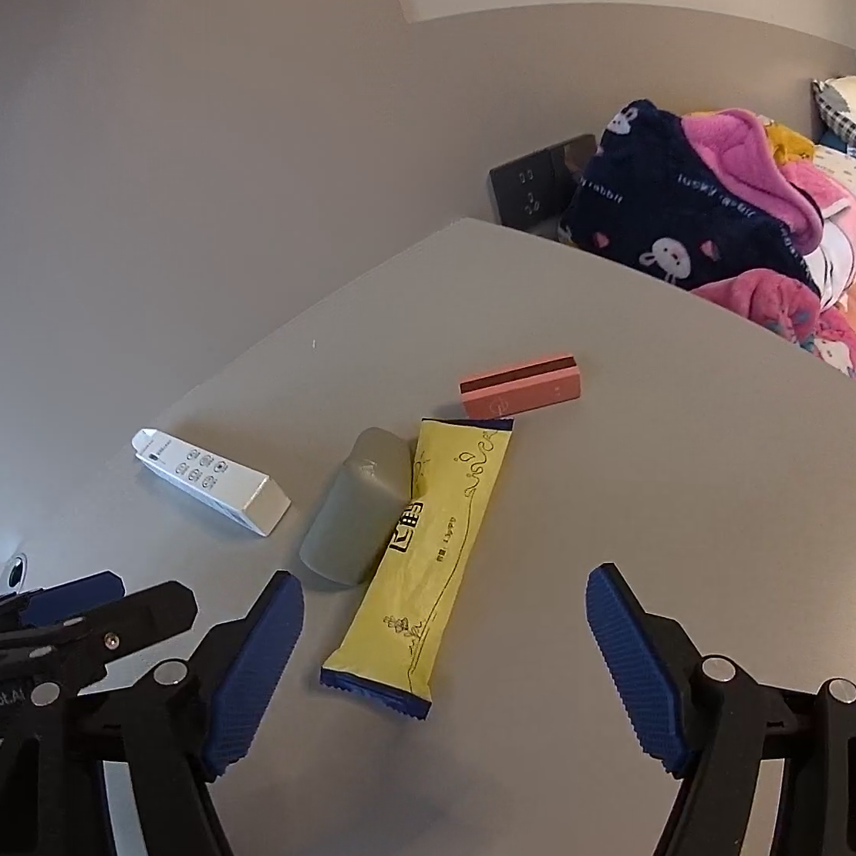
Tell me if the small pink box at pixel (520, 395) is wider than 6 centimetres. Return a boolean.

false

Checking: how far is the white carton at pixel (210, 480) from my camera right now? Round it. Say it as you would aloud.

twenty-five centimetres

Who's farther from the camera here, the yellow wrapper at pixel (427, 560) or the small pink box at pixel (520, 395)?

the small pink box

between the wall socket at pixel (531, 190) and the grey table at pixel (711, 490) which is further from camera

the wall socket

